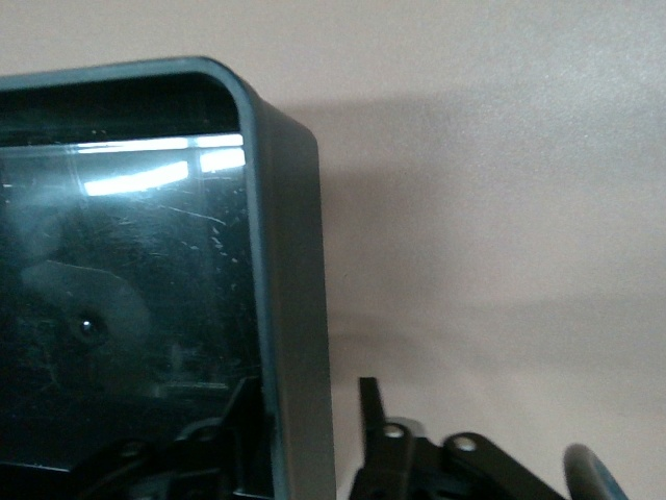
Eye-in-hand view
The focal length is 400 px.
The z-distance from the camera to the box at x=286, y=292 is 106 mm.
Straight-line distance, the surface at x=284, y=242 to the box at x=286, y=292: 13 mm.
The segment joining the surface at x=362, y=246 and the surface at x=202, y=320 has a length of 92 mm.
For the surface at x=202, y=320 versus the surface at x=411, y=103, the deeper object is the surface at x=202, y=320.
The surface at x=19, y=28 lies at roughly 203 mm from the camera.
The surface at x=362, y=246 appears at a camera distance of 197 mm.
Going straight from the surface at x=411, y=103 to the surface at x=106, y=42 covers 152 mm.
